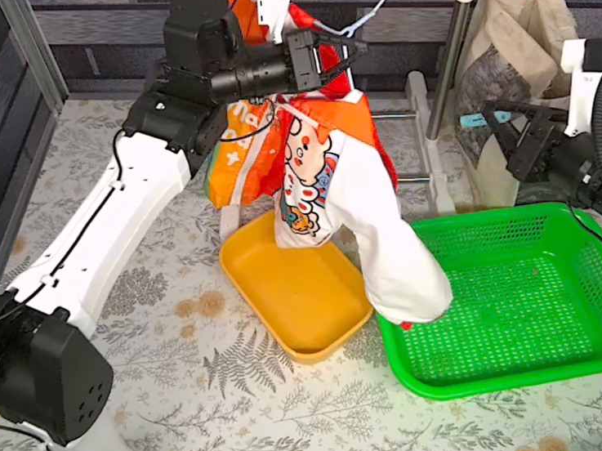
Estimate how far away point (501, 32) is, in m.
0.976
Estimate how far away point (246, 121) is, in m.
0.783
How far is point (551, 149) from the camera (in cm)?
55.6
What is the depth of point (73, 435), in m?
0.477
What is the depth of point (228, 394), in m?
0.855
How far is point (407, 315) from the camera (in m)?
0.799
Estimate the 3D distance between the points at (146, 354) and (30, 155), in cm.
51.9
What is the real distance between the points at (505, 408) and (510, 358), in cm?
7.4
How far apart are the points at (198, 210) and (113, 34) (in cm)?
39.0
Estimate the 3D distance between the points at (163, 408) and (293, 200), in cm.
35.6
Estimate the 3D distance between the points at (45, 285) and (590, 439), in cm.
75.2
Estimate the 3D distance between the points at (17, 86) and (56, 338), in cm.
82.8
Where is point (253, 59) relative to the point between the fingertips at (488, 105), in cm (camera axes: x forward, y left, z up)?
-1.8, 25.2, 4.8
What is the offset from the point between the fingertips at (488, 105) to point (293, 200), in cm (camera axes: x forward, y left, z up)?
15.9, 21.6, -11.6
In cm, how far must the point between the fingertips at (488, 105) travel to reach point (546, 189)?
40.8
